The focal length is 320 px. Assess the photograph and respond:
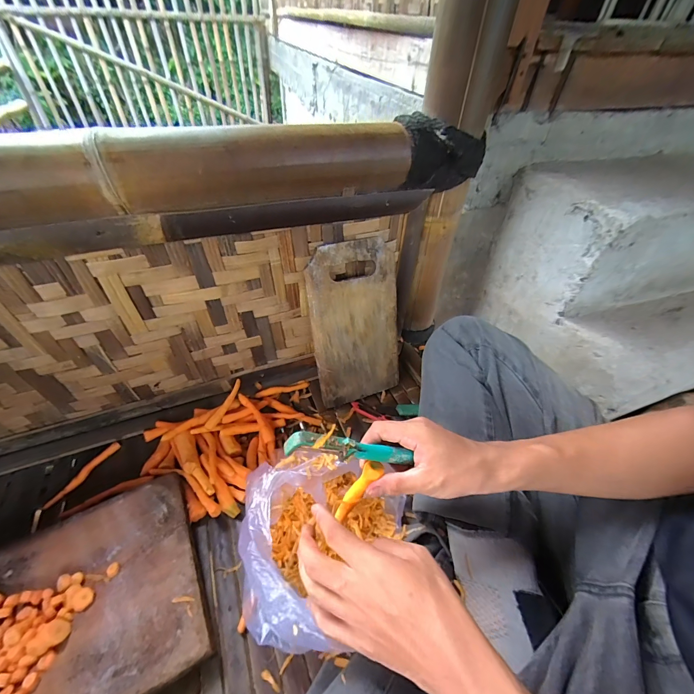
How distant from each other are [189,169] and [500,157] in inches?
32.16

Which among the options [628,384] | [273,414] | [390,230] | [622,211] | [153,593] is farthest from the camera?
[628,384]

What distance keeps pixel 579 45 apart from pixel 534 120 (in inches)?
5.89

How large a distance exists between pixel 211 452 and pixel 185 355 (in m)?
0.161

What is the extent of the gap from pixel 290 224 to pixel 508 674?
48.6cm

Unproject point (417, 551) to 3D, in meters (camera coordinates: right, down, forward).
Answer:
(0.059, 0.171, 0.267)

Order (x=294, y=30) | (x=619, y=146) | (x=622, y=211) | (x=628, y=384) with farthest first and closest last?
(x=294, y=30)
(x=619, y=146)
(x=628, y=384)
(x=622, y=211)

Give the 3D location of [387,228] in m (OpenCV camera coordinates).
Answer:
(0.065, -0.191, 0.515)

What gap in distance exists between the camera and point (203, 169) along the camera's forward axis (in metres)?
0.356

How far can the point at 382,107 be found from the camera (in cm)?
115.7

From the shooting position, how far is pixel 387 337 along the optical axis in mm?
579

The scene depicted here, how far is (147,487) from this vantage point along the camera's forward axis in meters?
0.457

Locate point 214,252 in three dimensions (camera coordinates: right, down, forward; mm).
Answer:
(-177, -127, 429)

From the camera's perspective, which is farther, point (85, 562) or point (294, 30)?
point (294, 30)

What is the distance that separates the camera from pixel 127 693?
31.1cm

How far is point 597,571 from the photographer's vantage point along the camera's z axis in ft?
0.986

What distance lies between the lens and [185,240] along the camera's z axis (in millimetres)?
404

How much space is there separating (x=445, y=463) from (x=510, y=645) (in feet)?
0.600

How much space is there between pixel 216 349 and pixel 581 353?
88.8 cm

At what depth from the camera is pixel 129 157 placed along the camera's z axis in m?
0.324

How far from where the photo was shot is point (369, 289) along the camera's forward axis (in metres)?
0.526

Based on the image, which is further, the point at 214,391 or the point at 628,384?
the point at 628,384

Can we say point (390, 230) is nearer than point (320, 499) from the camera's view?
No
